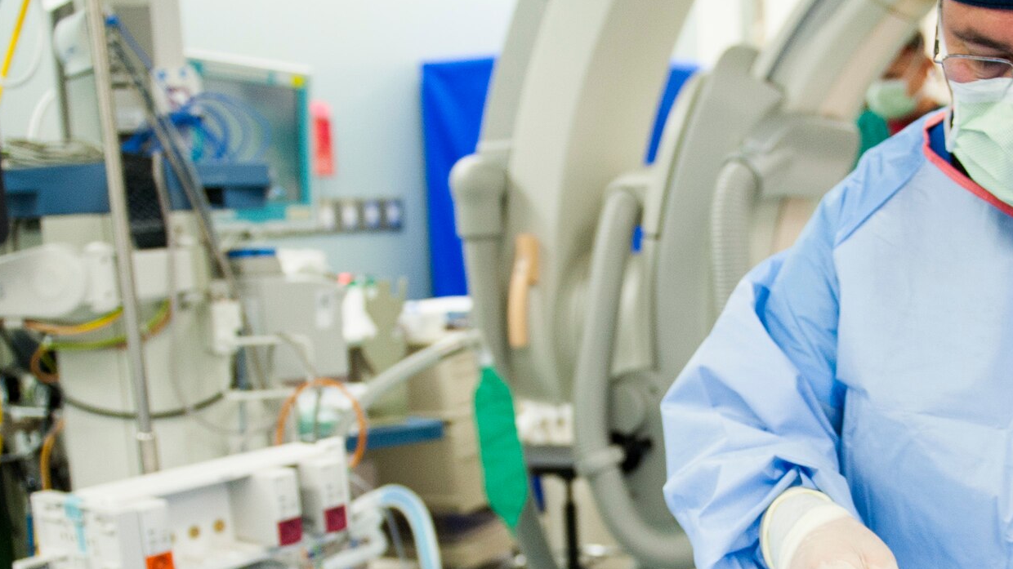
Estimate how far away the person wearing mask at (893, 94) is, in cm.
324.8
